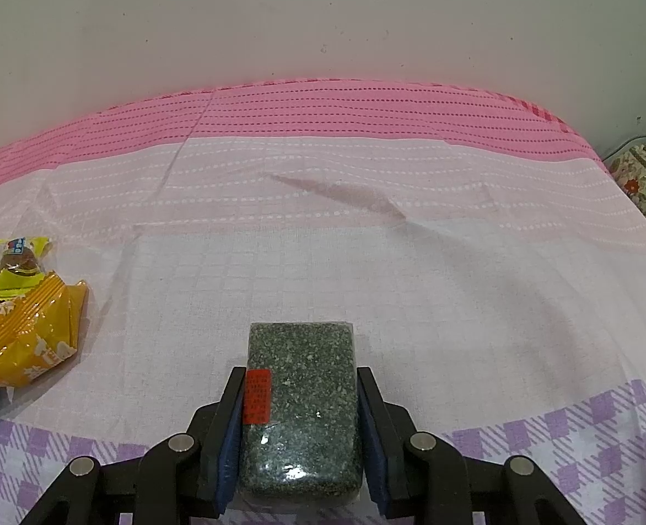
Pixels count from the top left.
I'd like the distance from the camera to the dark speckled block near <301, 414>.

around 87 millimetres

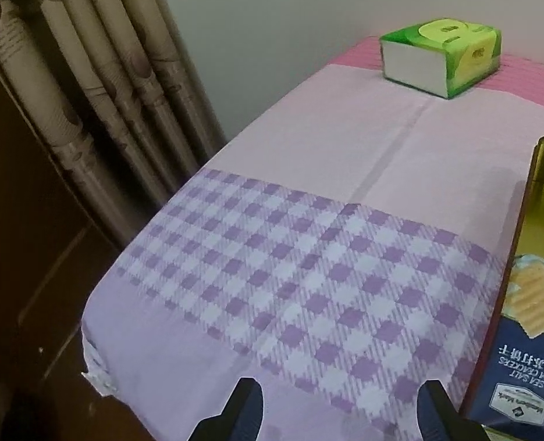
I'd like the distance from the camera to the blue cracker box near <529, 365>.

around 122 millimetres

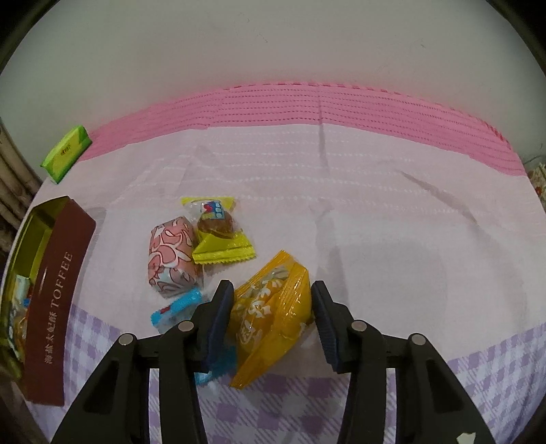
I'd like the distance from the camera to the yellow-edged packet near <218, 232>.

around 125 millimetres

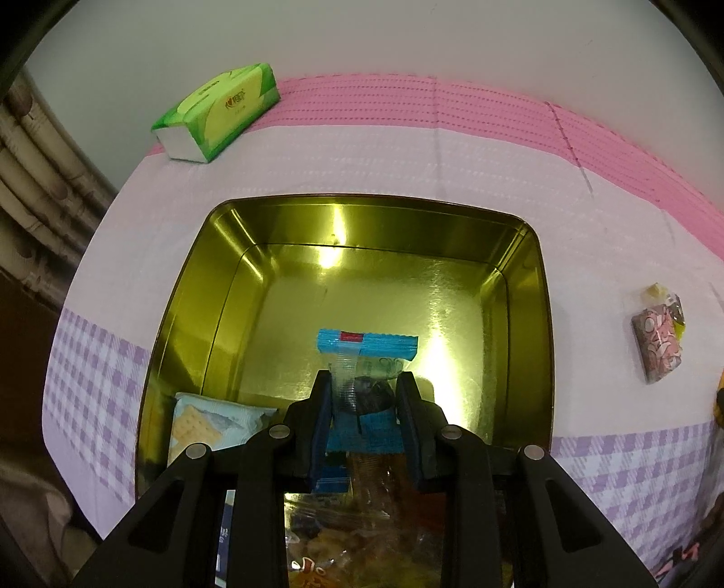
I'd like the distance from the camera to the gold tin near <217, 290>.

around 145 millimetres

